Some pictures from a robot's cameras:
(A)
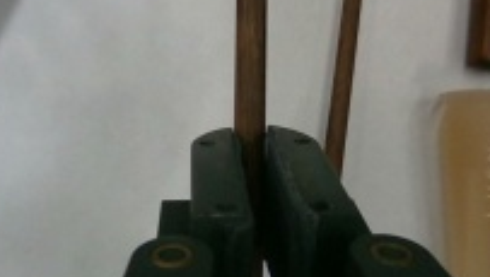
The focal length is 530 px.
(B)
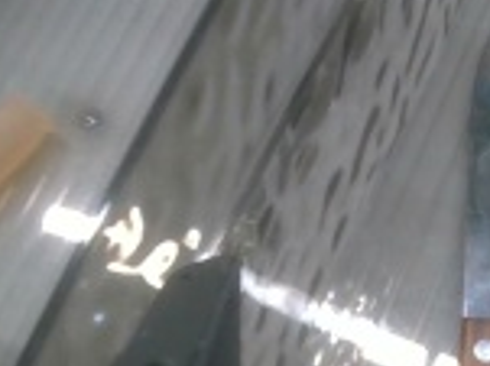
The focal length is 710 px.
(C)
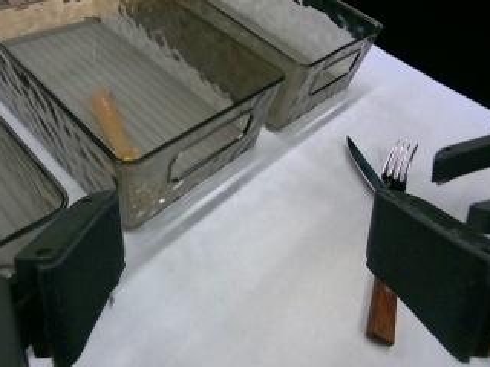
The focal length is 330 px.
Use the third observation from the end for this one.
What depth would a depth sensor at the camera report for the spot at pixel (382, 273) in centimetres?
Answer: Approx. 6.7 cm.
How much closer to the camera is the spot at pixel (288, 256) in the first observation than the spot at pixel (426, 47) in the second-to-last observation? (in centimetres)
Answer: 13.3 cm.
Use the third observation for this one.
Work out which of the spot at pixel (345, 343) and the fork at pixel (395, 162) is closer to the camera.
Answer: The spot at pixel (345, 343).
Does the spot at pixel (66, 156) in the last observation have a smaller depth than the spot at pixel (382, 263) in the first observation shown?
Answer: No.
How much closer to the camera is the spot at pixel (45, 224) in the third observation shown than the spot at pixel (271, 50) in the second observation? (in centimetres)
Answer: 6.2 cm.
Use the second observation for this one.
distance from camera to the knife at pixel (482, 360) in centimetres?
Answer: Approx. 17.8 cm.
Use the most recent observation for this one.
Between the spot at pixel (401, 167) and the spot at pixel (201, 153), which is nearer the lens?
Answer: The spot at pixel (201, 153).
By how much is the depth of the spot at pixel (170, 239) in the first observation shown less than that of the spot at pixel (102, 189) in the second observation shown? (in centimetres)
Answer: 17.1 cm.
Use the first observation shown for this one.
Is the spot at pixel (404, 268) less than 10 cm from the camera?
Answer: Yes.
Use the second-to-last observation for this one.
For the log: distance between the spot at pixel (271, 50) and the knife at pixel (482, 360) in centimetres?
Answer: Approx. 10.0 cm.
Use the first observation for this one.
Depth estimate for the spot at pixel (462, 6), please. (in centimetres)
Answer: Approx. 17.0 cm.
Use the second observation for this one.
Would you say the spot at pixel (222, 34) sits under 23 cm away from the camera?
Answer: Yes.
